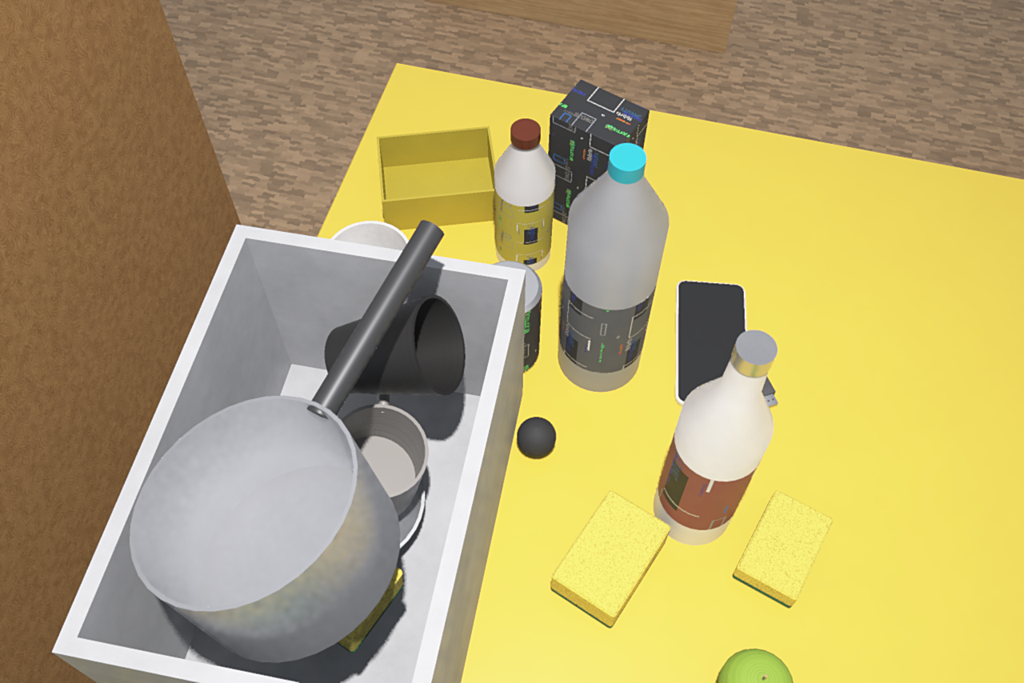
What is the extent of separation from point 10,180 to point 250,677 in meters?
0.714

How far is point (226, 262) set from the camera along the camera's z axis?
858mm

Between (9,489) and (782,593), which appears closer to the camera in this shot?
(782,593)

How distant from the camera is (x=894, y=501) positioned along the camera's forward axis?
0.978 metres

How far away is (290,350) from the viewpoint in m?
1.032

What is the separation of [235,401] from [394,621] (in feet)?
0.817

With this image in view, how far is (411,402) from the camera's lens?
1032mm

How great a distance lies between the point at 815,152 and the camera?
122.1 cm

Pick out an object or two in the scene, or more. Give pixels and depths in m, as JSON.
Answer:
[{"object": "pot", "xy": [278, 508], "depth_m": 0.793}, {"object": "sponge", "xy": [782, 549], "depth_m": 0.923}]

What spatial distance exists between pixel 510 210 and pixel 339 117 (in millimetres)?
1609

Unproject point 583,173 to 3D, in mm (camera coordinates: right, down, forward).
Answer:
(77, -181, 1071)

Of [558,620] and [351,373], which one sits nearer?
[351,373]

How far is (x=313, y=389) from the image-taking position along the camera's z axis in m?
1.040

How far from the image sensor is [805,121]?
2519mm

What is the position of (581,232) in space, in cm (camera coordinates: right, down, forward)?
(5.9, -9.3, 85.1)

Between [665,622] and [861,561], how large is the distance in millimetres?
200

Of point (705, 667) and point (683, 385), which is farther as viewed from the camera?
point (683, 385)

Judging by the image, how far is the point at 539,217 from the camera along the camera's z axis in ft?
3.434
